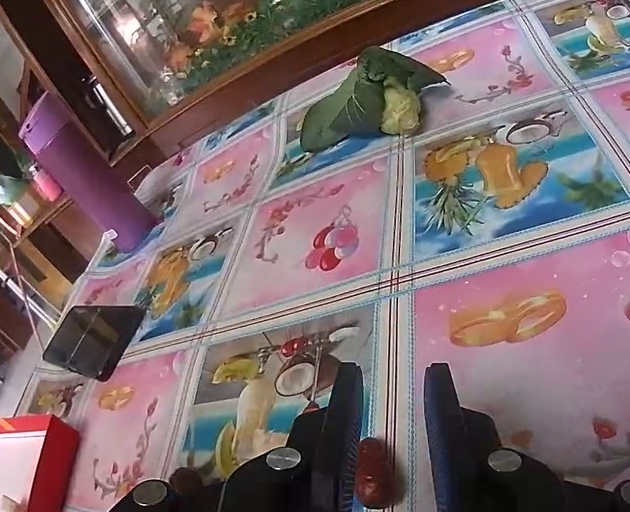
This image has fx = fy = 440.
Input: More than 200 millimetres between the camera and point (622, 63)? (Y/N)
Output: Y
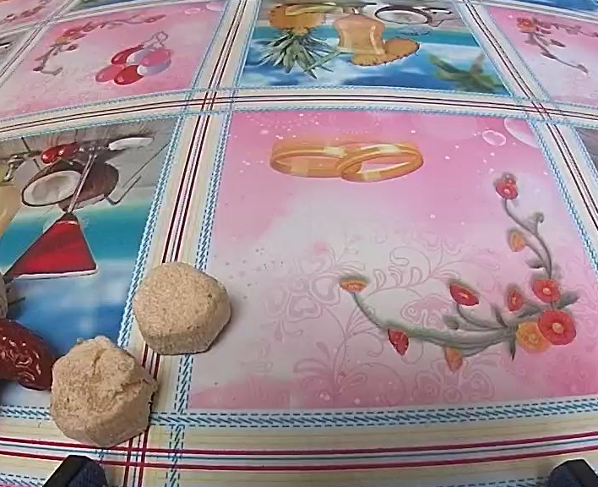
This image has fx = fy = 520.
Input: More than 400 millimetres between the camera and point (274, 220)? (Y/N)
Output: N
